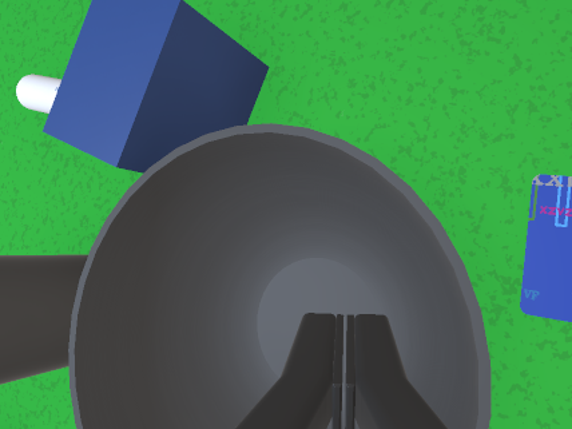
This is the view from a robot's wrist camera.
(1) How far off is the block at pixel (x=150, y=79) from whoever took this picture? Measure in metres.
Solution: 0.168 m
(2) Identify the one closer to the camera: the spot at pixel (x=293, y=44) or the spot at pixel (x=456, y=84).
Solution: the spot at pixel (x=456, y=84)
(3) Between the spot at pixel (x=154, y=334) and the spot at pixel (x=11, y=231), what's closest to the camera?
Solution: the spot at pixel (x=154, y=334)
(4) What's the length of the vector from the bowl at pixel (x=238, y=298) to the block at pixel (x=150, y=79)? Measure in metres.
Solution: 0.103 m
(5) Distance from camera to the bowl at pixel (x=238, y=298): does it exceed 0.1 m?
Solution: yep
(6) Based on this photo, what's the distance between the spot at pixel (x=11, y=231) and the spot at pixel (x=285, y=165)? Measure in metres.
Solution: 0.212 m
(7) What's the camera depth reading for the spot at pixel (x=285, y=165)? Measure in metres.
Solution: 0.171 m
